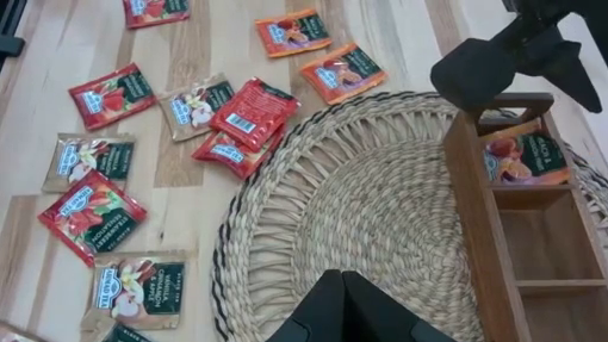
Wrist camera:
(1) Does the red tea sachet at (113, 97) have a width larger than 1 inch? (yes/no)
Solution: Yes
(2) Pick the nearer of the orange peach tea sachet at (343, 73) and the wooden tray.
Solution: The wooden tray is closer.
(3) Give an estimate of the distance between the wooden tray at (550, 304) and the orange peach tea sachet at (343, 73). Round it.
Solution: Looks like 12 inches.
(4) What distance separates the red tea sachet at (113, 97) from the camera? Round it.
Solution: Its depth is about 16 inches.
